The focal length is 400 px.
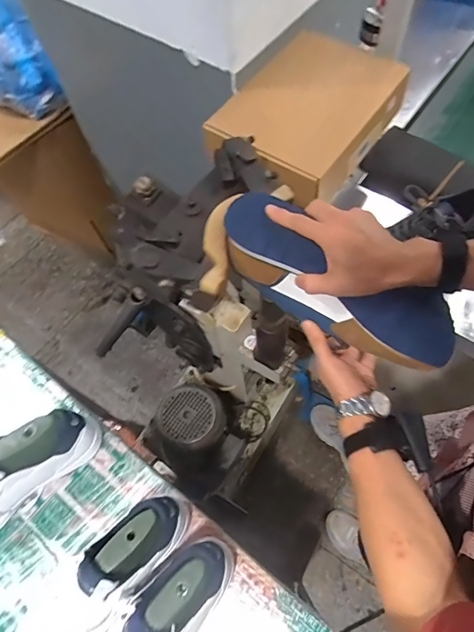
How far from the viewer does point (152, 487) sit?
0.68m

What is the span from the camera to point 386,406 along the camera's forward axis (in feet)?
1.54

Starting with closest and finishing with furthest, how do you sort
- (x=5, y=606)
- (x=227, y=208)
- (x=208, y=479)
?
(x=227, y=208)
(x=5, y=606)
(x=208, y=479)

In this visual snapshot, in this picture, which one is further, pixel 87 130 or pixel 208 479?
pixel 87 130

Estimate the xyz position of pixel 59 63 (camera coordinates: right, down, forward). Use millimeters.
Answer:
(-446, -639, 1121)

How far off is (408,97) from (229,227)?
83.2cm

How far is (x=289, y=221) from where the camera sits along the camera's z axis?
0.47 metres

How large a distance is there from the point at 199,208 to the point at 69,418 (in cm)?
38.2

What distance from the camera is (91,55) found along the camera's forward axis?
1.02m

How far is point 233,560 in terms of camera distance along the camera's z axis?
1.991 feet

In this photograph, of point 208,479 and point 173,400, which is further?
point 208,479

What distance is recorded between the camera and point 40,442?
0.62m

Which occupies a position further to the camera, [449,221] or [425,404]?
[425,404]

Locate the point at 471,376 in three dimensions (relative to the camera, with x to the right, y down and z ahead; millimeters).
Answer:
(487, 125, 793)

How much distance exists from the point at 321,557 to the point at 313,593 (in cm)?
10.4

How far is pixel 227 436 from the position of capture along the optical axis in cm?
102.7

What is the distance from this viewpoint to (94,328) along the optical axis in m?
1.69

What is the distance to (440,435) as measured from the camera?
0.66 m

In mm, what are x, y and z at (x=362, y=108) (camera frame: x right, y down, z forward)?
(262, -427, 848)

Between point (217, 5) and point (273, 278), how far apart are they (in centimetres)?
52.2

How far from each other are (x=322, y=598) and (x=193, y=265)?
1163mm

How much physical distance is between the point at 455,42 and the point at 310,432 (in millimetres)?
1211

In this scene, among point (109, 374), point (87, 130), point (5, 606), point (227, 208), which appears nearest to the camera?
point (227, 208)
